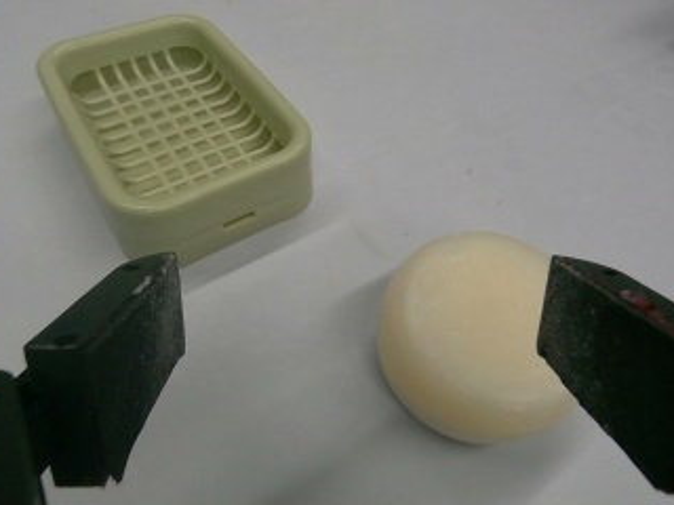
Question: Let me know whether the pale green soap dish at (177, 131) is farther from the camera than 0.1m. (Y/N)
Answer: Y

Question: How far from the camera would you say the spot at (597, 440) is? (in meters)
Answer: 0.156m

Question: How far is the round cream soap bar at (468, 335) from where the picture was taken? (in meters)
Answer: 0.138m

